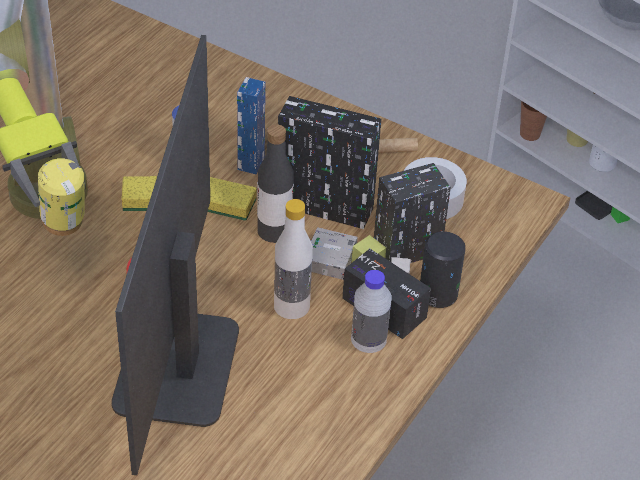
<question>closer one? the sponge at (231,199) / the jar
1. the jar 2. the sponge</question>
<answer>1.</answer>
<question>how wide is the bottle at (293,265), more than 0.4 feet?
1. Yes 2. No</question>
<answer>2.</answer>
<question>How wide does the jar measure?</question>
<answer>0.2 feet.</answer>
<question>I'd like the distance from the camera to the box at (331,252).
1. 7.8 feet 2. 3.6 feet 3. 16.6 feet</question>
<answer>1.</answer>
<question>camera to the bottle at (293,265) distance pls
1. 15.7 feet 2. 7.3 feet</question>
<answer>2.</answer>
